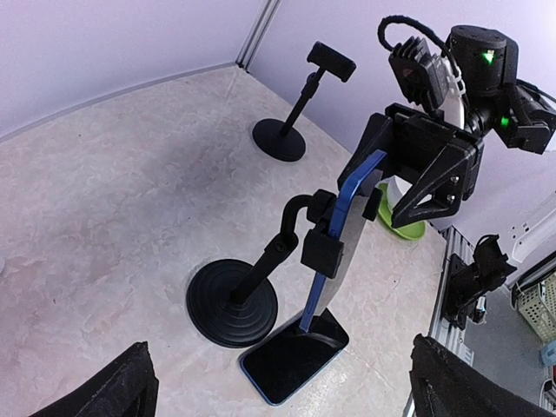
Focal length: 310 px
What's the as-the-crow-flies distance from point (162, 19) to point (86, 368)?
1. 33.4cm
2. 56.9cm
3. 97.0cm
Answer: 2. 56.9cm
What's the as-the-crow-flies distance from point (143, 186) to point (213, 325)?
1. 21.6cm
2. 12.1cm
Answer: 1. 21.6cm
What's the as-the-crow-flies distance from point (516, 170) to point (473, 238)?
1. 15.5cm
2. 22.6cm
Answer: 2. 22.6cm
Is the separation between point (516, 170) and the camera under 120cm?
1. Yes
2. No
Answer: 1. Yes
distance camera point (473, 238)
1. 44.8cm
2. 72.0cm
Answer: 2. 72.0cm
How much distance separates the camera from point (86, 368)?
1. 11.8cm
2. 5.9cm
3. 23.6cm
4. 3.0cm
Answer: 3. 23.6cm
